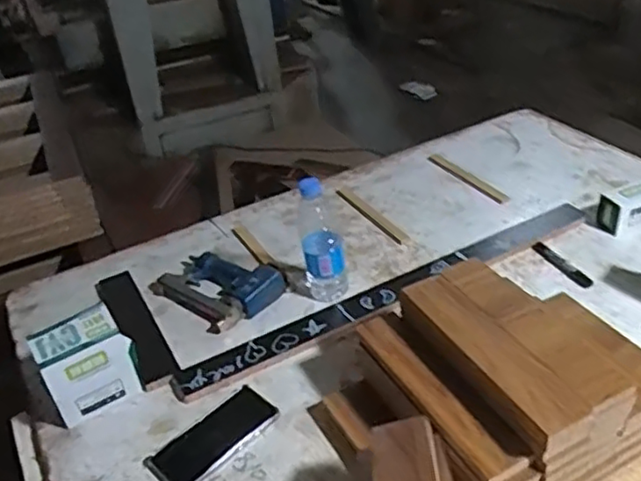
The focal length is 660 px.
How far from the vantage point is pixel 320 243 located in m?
1.053

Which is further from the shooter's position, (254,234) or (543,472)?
(254,234)

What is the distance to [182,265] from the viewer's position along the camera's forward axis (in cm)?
120.6

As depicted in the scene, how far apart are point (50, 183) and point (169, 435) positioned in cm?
72.5

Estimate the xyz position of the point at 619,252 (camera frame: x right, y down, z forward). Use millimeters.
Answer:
(510, 20, 1127)

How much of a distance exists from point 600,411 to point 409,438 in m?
0.199

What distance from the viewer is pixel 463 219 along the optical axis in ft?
4.175

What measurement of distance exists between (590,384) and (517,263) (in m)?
0.454

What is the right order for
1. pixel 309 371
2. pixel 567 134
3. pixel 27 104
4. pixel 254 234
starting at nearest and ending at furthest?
pixel 309 371
pixel 254 234
pixel 567 134
pixel 27 104

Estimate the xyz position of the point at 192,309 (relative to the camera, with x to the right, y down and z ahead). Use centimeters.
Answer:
(-22.0, 11.9, 114.1)

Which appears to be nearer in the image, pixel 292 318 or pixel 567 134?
pixel 292 318

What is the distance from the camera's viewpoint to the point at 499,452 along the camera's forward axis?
70.5 cm

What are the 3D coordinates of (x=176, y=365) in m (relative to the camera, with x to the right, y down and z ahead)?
(-0.214, 0.186, 0.982)

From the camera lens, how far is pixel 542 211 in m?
1.240

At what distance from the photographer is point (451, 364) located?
0.820m

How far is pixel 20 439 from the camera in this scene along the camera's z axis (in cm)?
94.3

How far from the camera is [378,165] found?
1463mm

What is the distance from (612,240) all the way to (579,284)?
5.34 inches

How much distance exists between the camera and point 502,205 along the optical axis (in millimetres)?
1290

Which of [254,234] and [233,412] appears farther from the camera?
[254,234]

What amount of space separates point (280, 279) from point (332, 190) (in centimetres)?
34.4

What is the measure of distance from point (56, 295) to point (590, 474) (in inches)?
34.85

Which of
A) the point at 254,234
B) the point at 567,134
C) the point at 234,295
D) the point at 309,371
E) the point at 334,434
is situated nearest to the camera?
the point at 334,434
